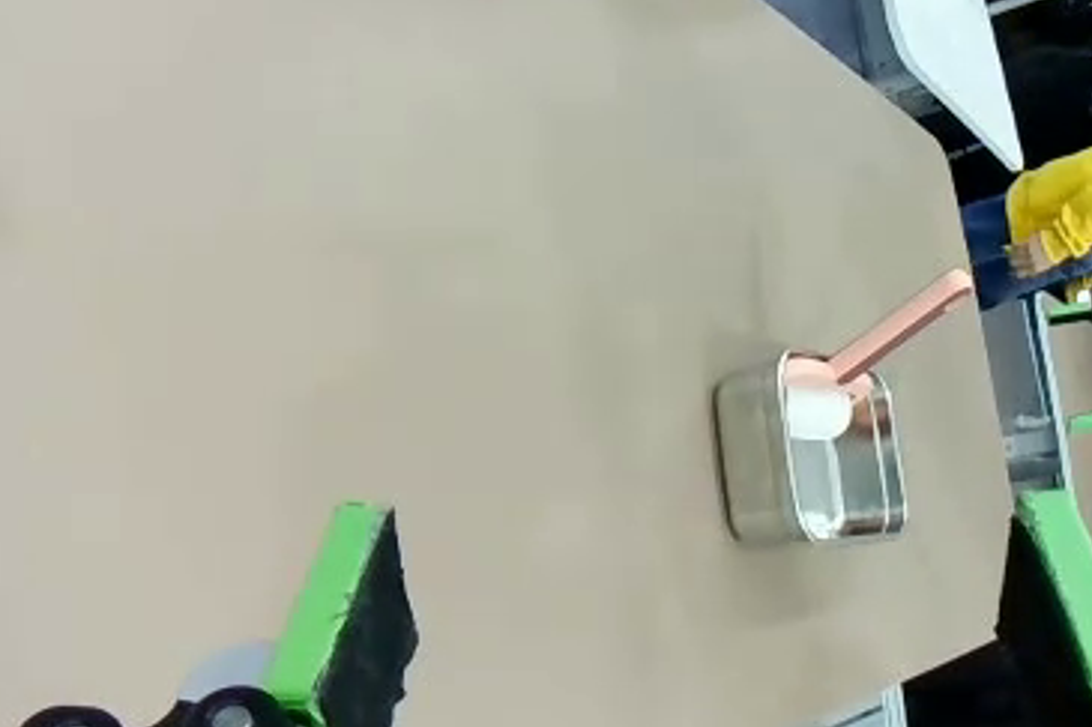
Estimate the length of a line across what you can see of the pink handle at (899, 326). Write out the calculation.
Real span ≈ 11.5 cm
Edge pixels: (832, 375), (970, 276)
Span in the image = sqrt((970 - 832)^2 + (375 - 276)^2) = 170 px
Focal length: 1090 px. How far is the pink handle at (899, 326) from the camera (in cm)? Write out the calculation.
Depth = focal length * real span / span in the image = 1090 * 11.5 / 170 = 73.7 cm
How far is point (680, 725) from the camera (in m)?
0.562
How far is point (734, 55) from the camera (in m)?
0.862
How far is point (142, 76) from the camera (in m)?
0.384
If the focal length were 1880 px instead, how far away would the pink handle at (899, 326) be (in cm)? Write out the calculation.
Depth = focal length * real span / span in the image = 1880 * 11.5 / 170 = 127.2 cm
